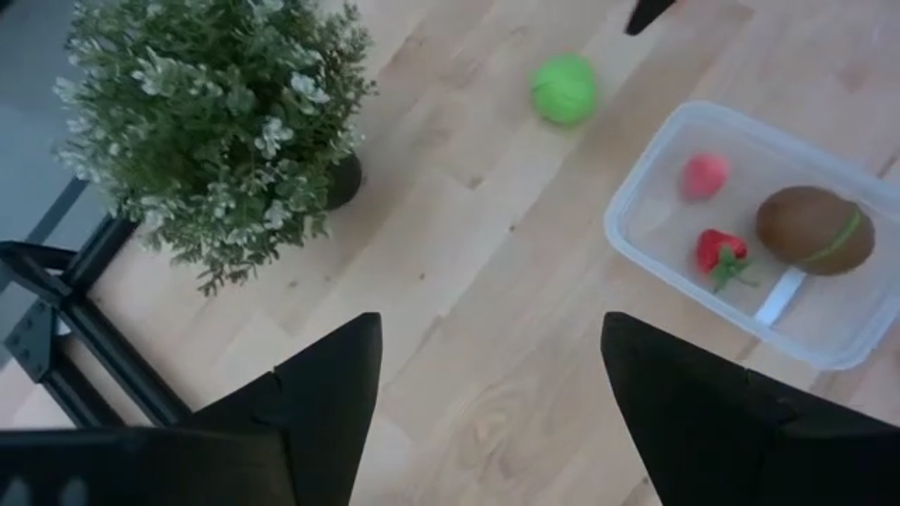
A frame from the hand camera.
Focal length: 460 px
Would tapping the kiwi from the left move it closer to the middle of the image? no
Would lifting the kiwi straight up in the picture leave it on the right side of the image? yes
